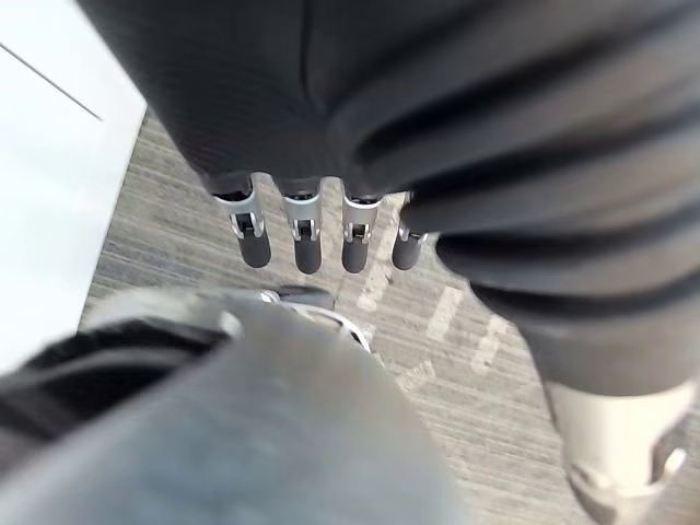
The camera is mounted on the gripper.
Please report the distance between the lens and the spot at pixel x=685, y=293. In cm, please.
6.1 centimetres

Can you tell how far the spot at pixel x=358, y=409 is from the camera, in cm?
12.2 centimetres

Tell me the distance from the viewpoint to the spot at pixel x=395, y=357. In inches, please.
26.9 inches

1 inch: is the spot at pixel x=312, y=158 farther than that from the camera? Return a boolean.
true

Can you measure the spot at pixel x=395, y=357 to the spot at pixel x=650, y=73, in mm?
673 millimetres

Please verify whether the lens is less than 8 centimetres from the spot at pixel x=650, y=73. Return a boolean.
true

